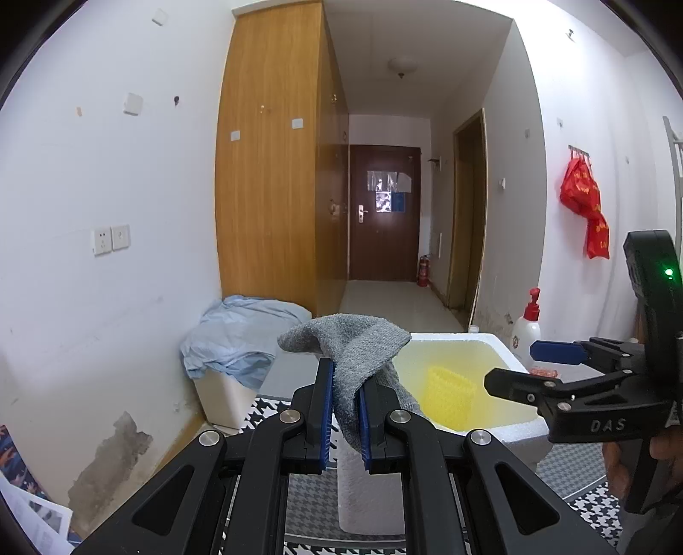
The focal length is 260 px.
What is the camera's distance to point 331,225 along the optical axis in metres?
2.002

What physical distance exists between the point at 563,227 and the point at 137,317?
212.9 cm

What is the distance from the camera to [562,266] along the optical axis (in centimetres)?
114.0

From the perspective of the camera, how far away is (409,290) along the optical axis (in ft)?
11.424

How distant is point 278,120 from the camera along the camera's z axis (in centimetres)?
114.5

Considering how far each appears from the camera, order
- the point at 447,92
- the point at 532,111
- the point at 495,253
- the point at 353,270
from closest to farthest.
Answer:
1. the point at 532,111
2. the point at 495,253
3. the point at 447,92
4. the point at 353,270

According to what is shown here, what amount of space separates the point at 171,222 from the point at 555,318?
84.89 inches

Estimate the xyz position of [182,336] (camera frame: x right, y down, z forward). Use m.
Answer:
(-0.776, 0.189, 1.083)

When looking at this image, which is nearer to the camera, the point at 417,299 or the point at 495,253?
the point at 495,253

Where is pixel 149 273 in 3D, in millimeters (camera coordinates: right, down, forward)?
(-789, -93, 852)

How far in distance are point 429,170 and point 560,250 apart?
2.755 meters

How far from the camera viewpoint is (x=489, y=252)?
1.827 m

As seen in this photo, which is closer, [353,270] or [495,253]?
[495,253]

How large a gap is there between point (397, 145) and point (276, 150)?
2789 mm

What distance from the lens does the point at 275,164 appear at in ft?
4.024

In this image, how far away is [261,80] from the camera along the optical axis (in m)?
1.058

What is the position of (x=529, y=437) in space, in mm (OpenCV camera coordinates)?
(131, 99, 130)

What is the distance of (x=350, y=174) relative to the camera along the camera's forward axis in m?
3.509

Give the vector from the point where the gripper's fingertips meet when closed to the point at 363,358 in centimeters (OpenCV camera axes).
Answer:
(0.8, -0.9, -2.4)

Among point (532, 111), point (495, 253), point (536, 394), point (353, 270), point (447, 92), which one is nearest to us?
point (536, 394)

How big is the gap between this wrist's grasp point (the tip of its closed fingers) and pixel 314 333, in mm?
22

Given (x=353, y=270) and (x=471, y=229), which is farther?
(x=353, y=270)

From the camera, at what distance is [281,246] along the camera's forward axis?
1369mm

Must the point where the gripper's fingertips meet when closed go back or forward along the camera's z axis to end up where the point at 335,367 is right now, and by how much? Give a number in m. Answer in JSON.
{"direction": "back", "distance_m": 0.018}

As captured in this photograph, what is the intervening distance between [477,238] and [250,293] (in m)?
2.009

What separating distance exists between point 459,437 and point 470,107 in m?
2.761

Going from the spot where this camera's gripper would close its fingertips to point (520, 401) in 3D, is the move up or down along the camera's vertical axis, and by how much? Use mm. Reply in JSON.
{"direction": "down", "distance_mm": 28}
